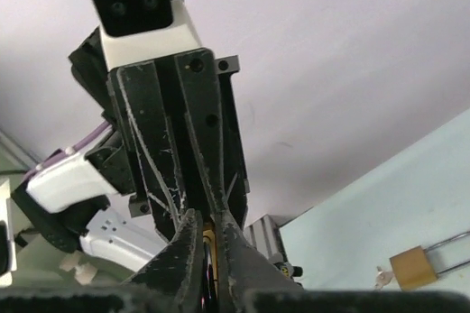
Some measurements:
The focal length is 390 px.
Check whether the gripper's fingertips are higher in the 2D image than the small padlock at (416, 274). Yes.
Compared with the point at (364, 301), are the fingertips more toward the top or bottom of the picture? The fingertips are closer to the top edge than the point at (364, 301).
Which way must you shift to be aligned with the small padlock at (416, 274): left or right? I'd say right.
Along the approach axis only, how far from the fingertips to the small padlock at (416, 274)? I'd say 0.129 metres.
